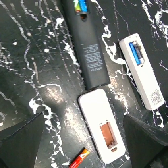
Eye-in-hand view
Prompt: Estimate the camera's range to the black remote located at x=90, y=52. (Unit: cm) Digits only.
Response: 26.2

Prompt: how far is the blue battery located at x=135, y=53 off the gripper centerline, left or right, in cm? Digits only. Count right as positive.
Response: 9.7

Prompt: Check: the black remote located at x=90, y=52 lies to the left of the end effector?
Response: no

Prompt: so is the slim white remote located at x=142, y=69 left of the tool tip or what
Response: no

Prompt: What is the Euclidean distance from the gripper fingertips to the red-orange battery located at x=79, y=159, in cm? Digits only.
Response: 14.7

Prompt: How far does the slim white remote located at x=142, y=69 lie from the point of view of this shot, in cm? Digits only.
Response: 29.2

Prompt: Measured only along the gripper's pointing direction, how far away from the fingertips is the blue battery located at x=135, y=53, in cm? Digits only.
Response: 16.7

